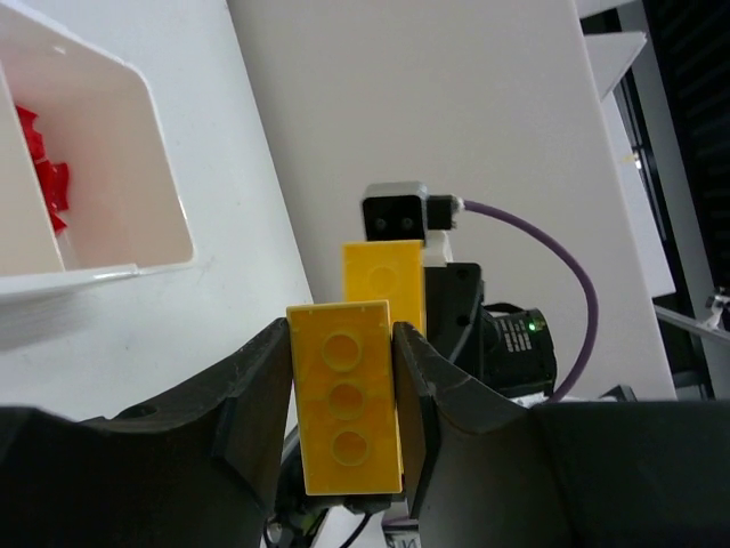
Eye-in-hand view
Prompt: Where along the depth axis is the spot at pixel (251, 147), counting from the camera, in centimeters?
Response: 69.0 centimeters.

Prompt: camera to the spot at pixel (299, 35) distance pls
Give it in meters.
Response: 0.778 meters.

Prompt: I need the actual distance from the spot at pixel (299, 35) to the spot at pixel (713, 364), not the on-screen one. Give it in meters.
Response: 3.182 meters.

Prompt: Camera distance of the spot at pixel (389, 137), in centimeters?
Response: 76.4 centimeters.

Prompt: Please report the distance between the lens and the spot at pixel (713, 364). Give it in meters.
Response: 2.768 meters.

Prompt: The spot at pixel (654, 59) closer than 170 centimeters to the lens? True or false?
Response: False.

